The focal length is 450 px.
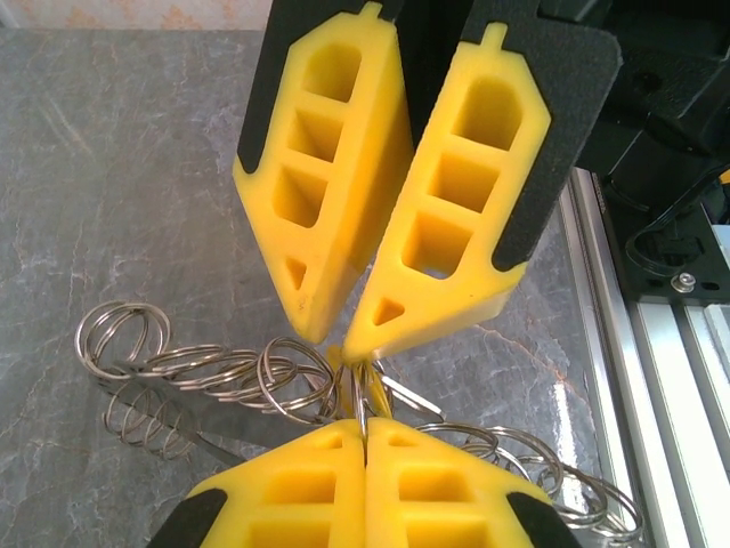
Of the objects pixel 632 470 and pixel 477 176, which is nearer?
pixel 477 176

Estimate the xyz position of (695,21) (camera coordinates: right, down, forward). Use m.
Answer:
(0.070, -0.053, 0.093)

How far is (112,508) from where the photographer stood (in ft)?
0.80

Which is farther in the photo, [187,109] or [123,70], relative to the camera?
[123,70]

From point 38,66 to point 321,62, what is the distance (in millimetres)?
590

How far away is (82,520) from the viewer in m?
0.24

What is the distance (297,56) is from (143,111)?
0.44m

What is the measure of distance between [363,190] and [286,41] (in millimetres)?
33

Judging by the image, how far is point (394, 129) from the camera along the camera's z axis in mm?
99

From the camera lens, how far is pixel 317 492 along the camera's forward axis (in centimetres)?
7.3

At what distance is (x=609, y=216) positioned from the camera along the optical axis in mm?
330

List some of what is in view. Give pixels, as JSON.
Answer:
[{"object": "keyring", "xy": [217, 371]}]

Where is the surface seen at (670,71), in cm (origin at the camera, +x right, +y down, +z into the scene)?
(6.7, -4.4, 9.6)

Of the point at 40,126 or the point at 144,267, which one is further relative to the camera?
the point at 40,126

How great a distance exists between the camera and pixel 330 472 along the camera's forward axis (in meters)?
0.07

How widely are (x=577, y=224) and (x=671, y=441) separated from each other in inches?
6.38

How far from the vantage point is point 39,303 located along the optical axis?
1.058 feet

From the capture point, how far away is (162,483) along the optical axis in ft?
0.82
